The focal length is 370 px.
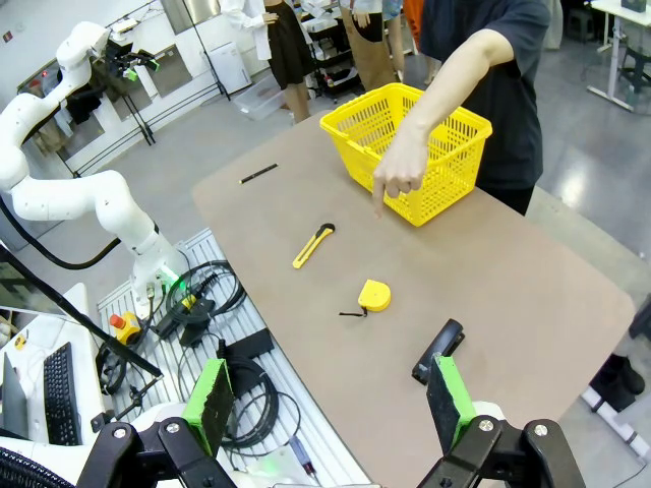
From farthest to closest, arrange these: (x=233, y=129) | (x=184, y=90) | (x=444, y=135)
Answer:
(x=184, y=90)
(x=233, y=129)
(x=444, y=135)

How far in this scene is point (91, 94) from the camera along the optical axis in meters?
3.153

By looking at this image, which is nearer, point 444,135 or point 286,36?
point 444,135

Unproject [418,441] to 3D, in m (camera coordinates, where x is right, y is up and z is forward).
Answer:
(0.149, -0.306, 0.531)

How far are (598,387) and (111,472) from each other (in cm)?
162.1

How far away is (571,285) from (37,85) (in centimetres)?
456.4

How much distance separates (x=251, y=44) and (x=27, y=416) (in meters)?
4.424

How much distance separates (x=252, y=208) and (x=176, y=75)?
365.4 centimetres

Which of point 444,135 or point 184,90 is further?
point 184,90

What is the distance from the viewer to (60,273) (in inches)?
107.59

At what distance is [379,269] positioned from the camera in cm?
77.4

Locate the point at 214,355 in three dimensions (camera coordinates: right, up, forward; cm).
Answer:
(-29.3, -26.9, 91.4)

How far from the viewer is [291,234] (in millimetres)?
916

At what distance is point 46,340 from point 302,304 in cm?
101.4

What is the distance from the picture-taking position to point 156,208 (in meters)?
2.871

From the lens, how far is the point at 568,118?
7.756ft

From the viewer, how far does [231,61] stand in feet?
12.209

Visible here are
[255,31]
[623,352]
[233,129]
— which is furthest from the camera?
[233,129]

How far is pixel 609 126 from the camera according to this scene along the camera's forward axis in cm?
218.8

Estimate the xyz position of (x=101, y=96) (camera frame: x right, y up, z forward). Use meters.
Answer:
(-2.504, 1.744, 3.316)

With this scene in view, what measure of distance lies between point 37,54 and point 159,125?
1.826 meters

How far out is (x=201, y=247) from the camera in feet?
3.958

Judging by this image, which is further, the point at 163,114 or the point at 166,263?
the point at 163,114
